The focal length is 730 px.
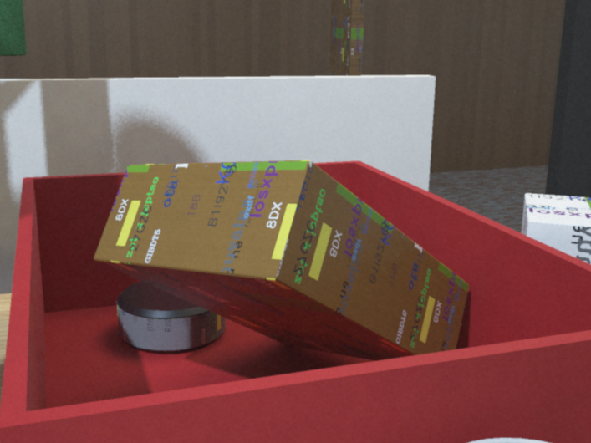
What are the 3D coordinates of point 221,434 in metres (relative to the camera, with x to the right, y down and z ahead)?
(-0.026, 0.076, 0.261)

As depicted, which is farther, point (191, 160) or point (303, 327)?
point (191, 160)

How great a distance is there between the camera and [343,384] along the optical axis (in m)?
0.273

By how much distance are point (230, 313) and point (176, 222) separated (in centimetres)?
11.2

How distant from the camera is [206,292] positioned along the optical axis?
43.3cm

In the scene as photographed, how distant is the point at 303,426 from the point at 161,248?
0.530 feet

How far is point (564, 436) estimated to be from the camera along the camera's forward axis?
0.316 meters

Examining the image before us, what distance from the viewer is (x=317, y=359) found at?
1.794ft

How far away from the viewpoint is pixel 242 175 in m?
0.385

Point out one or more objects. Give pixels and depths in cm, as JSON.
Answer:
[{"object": "box", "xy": [283, 257], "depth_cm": 34.7}, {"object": "can", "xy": [165, 321], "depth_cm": 54.1}]

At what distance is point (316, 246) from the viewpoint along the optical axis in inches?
14.42

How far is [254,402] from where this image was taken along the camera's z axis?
0.262 m

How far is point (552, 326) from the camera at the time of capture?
1.397ft

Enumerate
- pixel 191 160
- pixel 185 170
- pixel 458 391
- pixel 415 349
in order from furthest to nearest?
pixel 191 160 → pixel 415 349 → pixel 185 170 → pixel 458 391

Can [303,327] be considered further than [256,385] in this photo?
Yes

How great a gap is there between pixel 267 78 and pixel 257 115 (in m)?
0.041

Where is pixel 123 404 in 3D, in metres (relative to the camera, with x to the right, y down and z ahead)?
(-0.059, 0.062, 0.250)

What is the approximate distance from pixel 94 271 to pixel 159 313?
11.7cm
